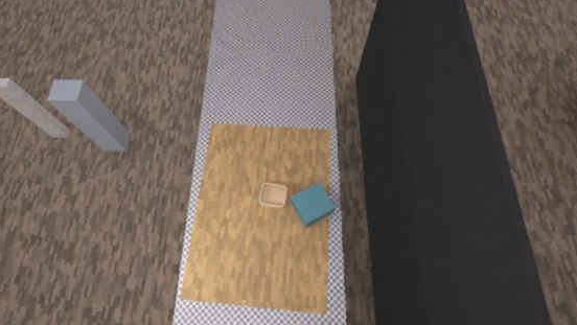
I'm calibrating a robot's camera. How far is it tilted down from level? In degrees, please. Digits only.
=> 66
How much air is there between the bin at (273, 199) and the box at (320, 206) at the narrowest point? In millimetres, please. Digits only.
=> 18
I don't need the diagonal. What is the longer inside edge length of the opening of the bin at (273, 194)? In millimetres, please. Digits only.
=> 77
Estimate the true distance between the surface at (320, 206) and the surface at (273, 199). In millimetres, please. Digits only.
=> 168
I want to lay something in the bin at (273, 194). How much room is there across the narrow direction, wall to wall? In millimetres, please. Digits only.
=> 68
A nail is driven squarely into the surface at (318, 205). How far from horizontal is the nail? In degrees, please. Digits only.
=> 90
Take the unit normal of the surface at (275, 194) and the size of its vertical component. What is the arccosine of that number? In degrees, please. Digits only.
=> 0
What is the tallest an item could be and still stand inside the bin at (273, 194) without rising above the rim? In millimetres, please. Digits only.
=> 23
